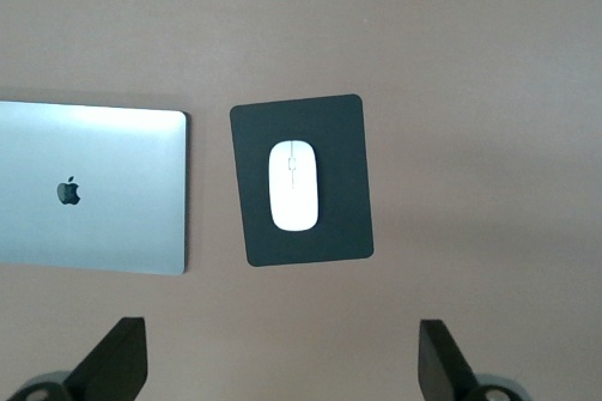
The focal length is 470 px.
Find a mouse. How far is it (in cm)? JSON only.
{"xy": [292, 174], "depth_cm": 56.6}
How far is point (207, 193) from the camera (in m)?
0.594
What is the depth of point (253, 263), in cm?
60.5
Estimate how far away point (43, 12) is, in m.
0.567
